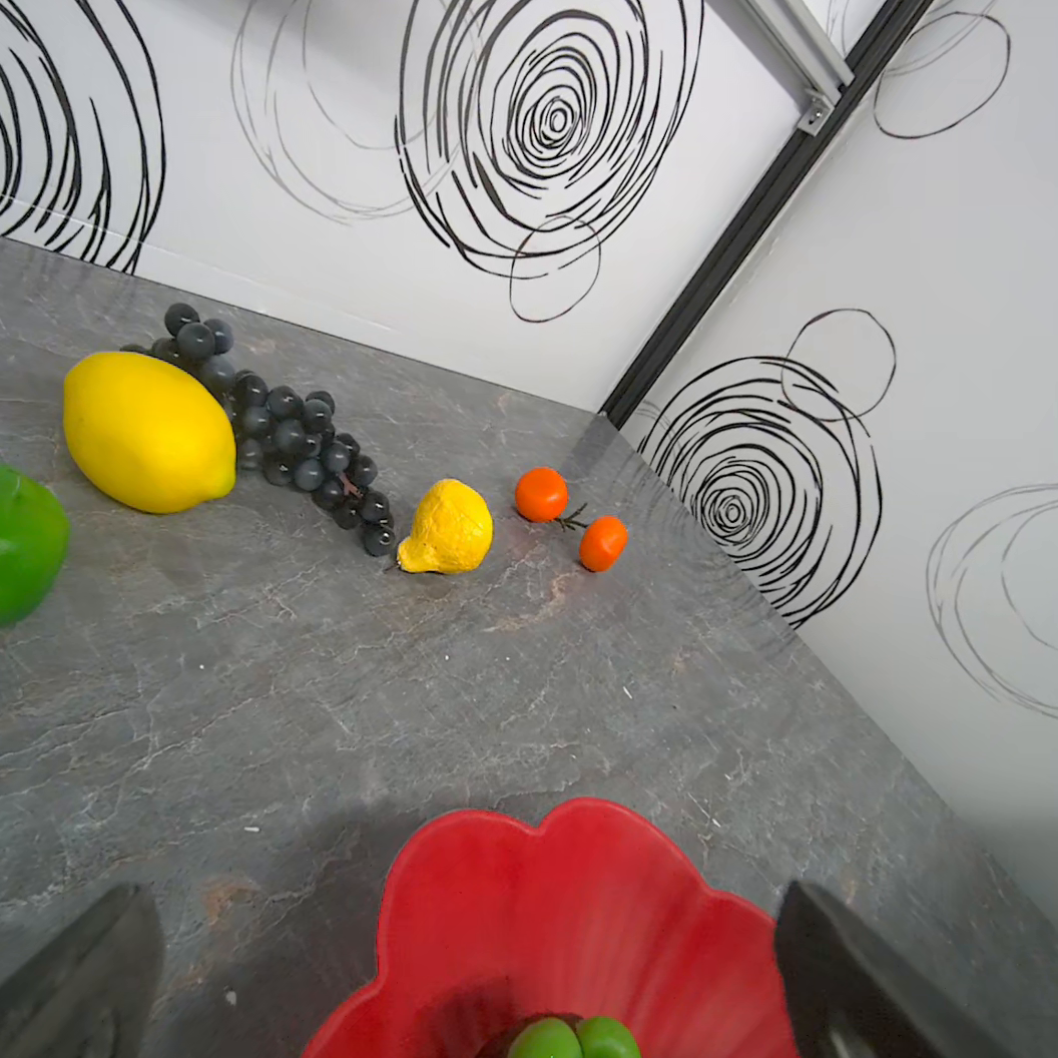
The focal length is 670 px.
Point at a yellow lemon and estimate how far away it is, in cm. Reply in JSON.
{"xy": [146, 429], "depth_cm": 31.1}
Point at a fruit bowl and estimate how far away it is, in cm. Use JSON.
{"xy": [567, 913], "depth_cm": 27.2}
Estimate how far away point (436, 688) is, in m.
0.359
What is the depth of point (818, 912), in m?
0.084
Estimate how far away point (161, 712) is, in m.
0.269
